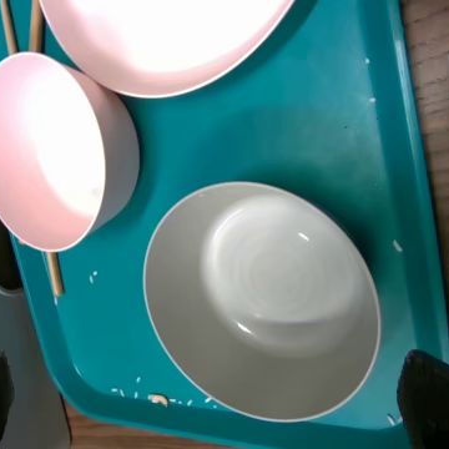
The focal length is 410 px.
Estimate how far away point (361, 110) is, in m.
0.190
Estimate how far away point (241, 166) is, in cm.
22.8
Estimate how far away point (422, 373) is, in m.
0.085
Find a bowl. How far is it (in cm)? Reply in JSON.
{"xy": [261, 291], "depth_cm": 23.4}
